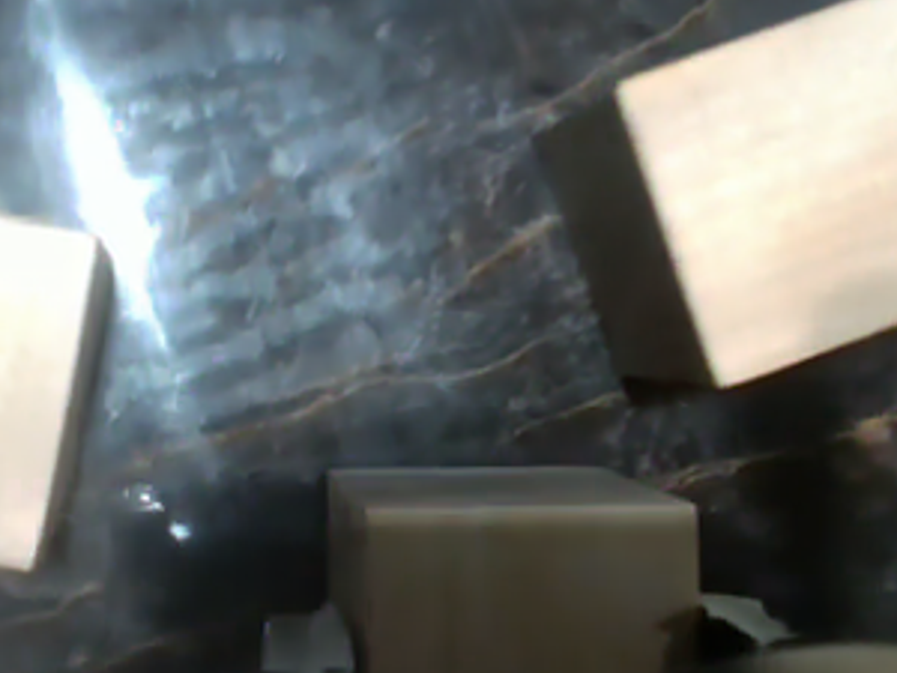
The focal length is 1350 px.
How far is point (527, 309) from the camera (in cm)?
25.4
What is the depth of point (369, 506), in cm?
18.2
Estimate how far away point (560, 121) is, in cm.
23.8
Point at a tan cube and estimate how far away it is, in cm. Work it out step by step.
Location: (769, 177)
Endpoints: (722, 45), (832, 349)
Size in the image = √((832 - 722)² + (349 - 45)²) = 323 px
Physical size ≈ 5.0 cm
Depth = focal length · physical size / size in the image = 1350 · 5.0 / 323 = 20.9 cm
